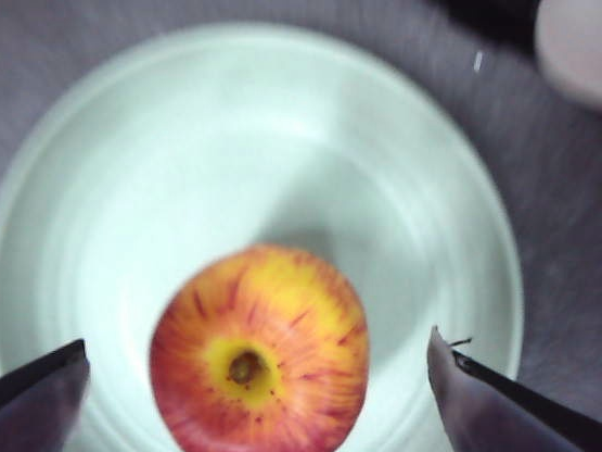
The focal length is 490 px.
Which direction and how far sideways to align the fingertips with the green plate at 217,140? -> Left by 0.018 m.
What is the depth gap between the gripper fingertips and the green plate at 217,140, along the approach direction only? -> Roughly 0.088 m.
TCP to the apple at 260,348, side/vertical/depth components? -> Left by 0.001 m, up by 0.004 m and back by 0.004 m.
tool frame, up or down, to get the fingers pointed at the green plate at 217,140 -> Up.
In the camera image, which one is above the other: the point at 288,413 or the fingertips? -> The fingertips.
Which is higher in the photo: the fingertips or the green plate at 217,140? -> The green plate at 217,140.
